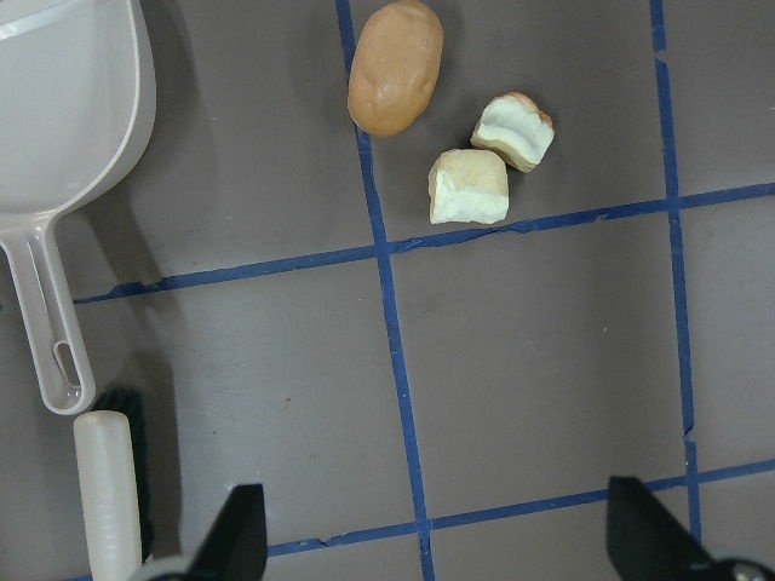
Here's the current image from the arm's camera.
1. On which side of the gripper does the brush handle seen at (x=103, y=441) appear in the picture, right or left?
left
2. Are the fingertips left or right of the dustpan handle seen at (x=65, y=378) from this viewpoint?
right
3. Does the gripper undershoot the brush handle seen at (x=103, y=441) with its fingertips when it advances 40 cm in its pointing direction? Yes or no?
No
